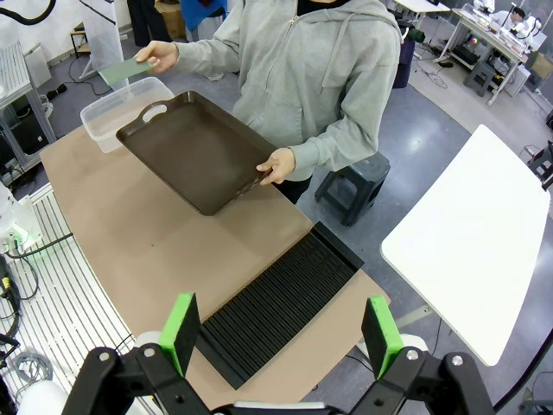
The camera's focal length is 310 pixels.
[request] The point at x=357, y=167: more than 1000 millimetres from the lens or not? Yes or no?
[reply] Yes
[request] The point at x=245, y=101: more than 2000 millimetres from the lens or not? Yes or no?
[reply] No
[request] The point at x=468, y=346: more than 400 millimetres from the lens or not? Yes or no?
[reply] Yes
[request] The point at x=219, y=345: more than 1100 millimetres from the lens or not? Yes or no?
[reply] No
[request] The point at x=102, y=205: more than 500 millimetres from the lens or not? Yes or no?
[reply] Yes
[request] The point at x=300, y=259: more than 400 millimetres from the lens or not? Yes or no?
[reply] Yes
